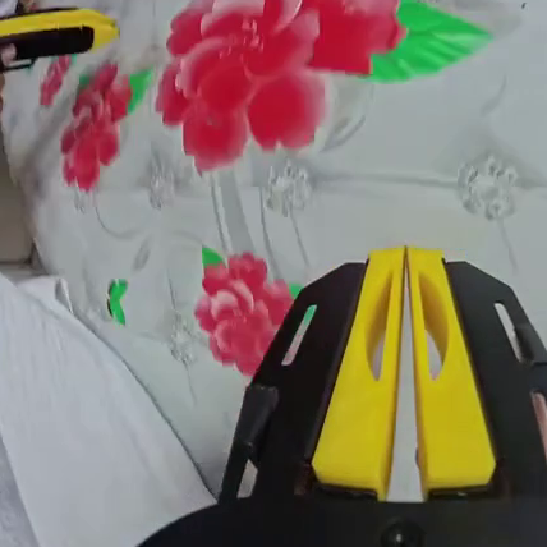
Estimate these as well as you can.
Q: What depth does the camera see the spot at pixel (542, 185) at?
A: 14.5 cm
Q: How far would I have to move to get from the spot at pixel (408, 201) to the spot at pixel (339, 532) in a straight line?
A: 17.2 cm
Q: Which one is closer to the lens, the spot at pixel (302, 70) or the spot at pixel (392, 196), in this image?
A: the spot at pixel (392, 196)
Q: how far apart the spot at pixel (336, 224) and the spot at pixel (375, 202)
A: 2.6 cm
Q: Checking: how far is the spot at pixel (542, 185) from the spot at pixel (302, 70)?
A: 16.8 cm
